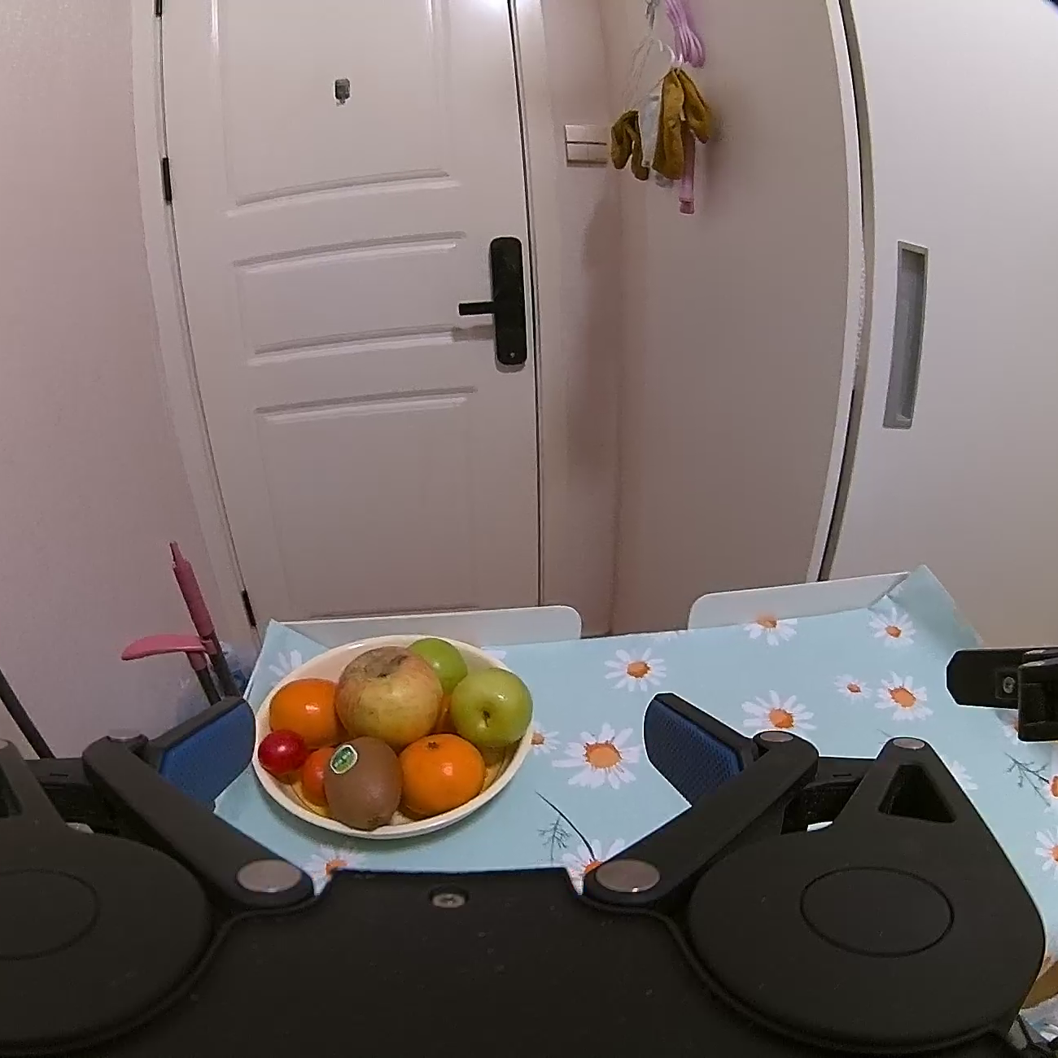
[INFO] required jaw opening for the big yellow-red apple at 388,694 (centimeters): 7
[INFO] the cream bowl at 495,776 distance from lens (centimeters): 38
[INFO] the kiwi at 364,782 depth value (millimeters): 331
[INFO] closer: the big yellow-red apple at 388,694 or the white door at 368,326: big yellow-red apple
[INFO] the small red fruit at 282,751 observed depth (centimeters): 37
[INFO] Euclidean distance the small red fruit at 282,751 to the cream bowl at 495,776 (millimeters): 141
